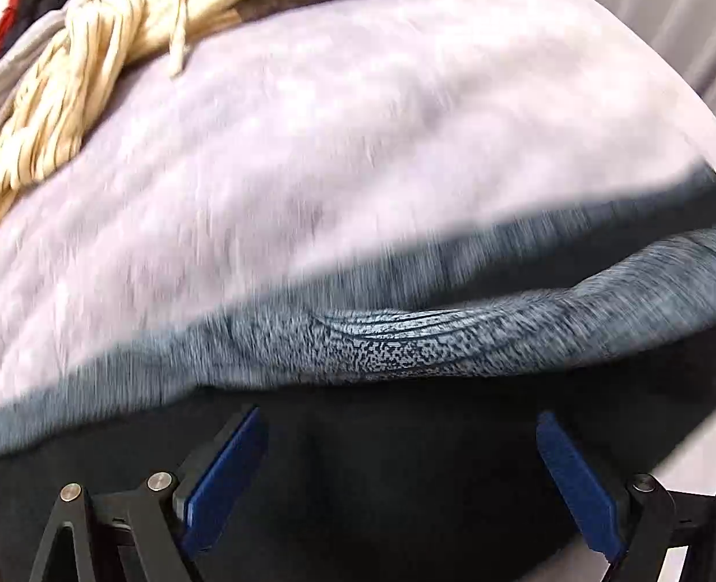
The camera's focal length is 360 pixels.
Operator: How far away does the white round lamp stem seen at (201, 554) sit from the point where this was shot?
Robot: not in view
Operator: Point to any blanket, then give the depth in inches.
Robot: (340, 145), 8.6 inches
Operator: In this picture, how far from the camera is the surface at (159, 186)?
Robot: 8.6 inches
Operator: Taking depth into account, what's the distance between the surface at (383, 543) and the surface at (434, 533)?
Robot: 0.9 inches
